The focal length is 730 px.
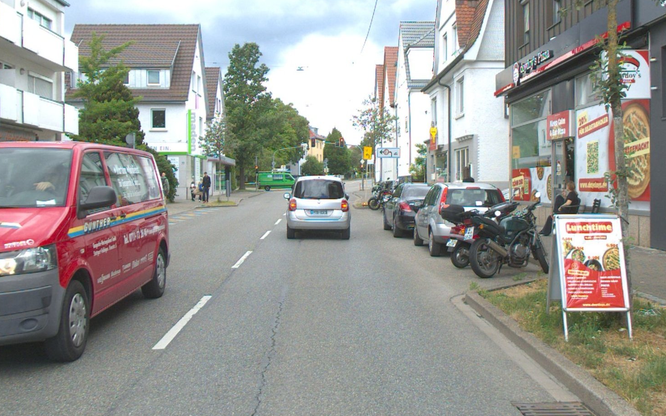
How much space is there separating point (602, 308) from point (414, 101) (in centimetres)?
4431

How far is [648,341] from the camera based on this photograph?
22.1 ft

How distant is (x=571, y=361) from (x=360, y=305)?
138 inches

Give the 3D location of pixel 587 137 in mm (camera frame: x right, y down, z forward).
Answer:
(6203, -1648, 17813)

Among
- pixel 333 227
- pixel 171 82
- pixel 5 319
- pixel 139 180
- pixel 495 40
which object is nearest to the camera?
pixel 5 319

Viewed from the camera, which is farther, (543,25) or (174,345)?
(543,25)

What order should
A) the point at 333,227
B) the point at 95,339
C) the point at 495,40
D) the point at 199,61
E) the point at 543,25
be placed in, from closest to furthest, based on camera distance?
the point at 95,339 < the point at 333,227 < the point at 543,25 < the point at 495,40 < the point at 199,61

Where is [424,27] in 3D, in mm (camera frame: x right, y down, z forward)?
(6826, -12842, 54199)

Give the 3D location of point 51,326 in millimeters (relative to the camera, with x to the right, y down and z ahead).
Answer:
(-2402, 962, 6316)

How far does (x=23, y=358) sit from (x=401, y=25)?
50471 millimetres

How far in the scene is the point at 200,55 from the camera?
5792 centimetres

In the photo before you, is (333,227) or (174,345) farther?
(333,227)

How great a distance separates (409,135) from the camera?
51.7m

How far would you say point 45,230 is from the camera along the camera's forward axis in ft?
21.2

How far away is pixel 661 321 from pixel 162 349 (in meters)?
4.91

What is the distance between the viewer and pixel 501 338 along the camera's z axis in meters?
7.37

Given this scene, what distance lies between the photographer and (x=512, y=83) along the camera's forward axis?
22714mm

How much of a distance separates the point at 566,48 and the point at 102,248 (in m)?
14.2

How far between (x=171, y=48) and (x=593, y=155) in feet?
140

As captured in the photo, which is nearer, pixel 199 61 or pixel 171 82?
pixel 171 82

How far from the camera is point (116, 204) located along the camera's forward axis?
7.25 m

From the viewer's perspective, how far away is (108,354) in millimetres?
6638

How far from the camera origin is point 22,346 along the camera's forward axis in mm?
7076
